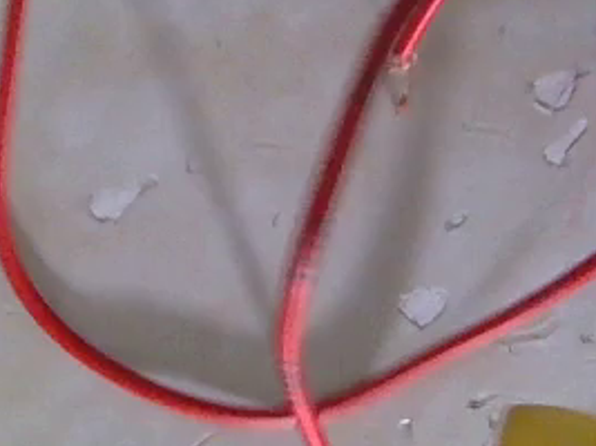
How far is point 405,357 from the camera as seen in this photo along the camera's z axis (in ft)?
0.499

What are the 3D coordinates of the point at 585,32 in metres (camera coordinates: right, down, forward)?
(0.053, -0.036, 0.169)

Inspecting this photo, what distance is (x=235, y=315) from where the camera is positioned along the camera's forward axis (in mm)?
148

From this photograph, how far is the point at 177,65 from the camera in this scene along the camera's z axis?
0.154 meters

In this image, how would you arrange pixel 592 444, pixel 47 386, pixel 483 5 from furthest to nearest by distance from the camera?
pixel 483 5, pixel 47 386, pixel 592 444

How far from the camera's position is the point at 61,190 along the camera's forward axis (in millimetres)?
147

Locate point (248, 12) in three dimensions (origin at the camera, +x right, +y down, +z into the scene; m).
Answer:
(-0.009, -0.038, 0.158)

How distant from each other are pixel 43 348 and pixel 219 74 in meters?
0.056

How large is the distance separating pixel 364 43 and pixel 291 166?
0.089 feet

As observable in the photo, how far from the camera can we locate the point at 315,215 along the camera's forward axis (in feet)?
0.493

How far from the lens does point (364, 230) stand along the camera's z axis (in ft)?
0.507

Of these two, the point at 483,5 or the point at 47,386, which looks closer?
the point at 47,386

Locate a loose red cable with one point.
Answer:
(295, 317)

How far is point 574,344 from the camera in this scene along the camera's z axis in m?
0.158

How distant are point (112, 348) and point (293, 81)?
0.056 meters

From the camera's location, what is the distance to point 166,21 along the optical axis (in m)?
0.155

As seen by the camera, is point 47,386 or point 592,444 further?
point 47,386

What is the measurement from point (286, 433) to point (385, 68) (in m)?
0.065
